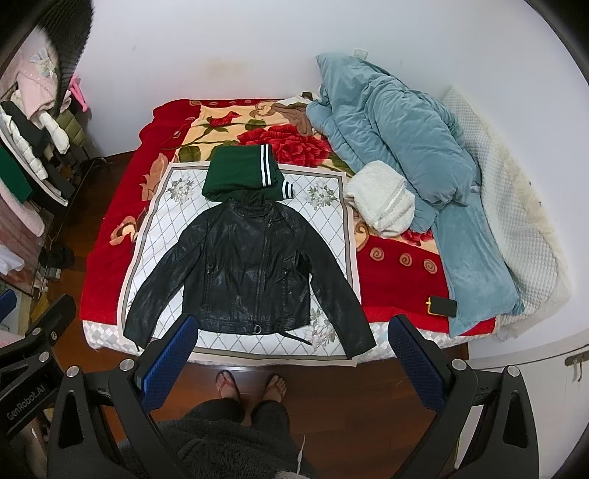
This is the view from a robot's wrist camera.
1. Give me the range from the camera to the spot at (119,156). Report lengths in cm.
Around 148.7 cm.
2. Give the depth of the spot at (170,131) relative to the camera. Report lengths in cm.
Around 100.9 cm.
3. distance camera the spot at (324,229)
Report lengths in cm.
Around 82.0 cm.
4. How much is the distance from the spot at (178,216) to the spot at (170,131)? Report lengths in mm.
Around 624 mm.
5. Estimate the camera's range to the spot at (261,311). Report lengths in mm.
Around 660 mm.
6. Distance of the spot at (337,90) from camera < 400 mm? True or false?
False.
